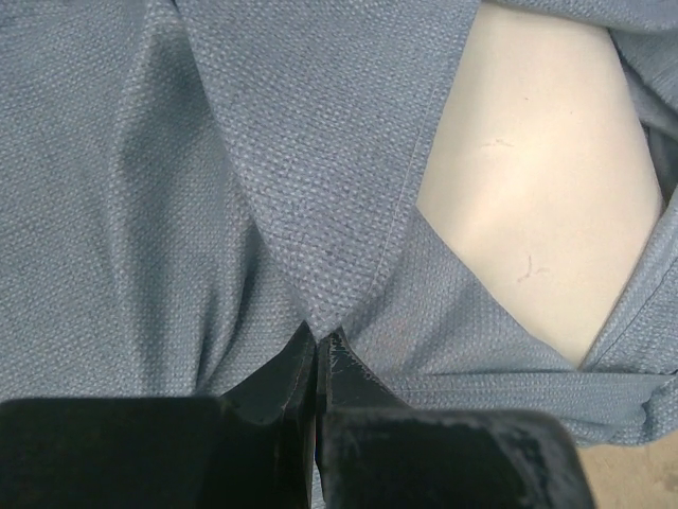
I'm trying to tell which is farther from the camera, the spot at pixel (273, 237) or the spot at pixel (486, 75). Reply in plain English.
Depth comparison of the spot at pixel (273, 237) and the spot at pixel (486, 75): the farther is the spot at pixel (486, 75).
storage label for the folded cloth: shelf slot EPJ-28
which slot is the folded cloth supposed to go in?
it should go in shelf slot EPJ-28.
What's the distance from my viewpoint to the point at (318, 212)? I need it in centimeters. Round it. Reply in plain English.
The point at (318, 212) lies at roughly 13 cm from the camera.
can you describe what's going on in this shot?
a dark gripper reaches in from the bottom edge, with its tips at a fold of blue-grey woven fabric. the cloth is bunched and draped around a smooth cream-coloured surface on the right, which looks like a cushion or pillow. a bit of tan surface shows in the bottom right corner.
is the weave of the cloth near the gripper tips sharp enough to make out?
yes, the weave is clearly visible there.
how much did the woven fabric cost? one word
unknown
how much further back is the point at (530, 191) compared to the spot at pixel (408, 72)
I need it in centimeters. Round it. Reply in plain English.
The camera's distance to the point at (530, 191) is greater than its distance to the spot at pixel (408, 72) by 4 cm.
